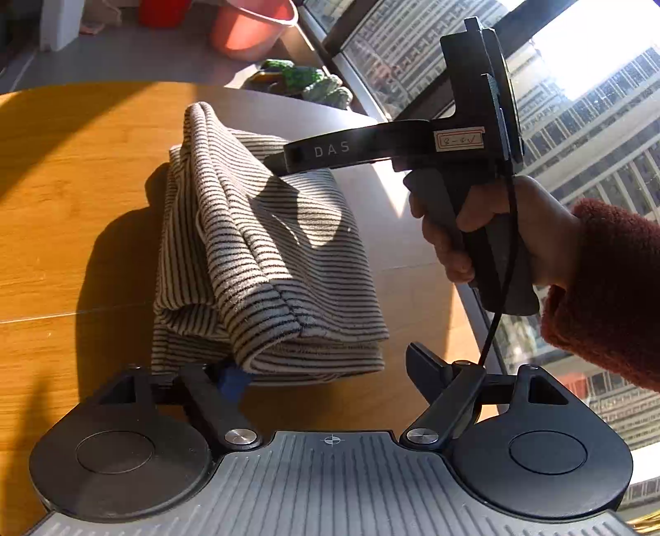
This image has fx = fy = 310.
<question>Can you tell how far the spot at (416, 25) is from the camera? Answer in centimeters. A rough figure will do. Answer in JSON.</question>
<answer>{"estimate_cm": 87}</answer>
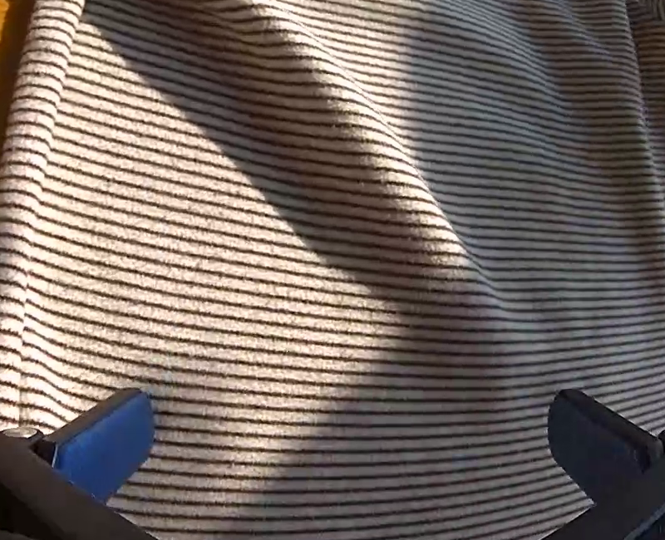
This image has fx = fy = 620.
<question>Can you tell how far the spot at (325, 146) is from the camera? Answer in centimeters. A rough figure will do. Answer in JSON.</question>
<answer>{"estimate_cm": 18}</answer>
